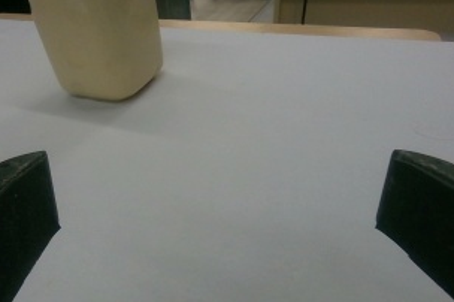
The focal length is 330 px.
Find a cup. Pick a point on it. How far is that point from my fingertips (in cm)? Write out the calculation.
Where the fingertips would meet: pixel (219, 195), depth: about 11.2 cm
Cup: pixel (102, 42), depth: about 24.8 cm
Forward = object depth - fingertip depth = 24.8 - 11.2 = 13.6 cm
Right of the fingertips: about -7.9 cm
Down from the fingertips: about -10.7 cm
Distance = sqrt(forward^2 + right^2 + down^2) = sqrt(13.6^2 + (-7.9)^2 + (-10.7)^2) = 19.0 cm
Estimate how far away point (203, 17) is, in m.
2.74
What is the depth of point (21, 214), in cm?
7.3
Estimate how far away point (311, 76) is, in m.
0.29
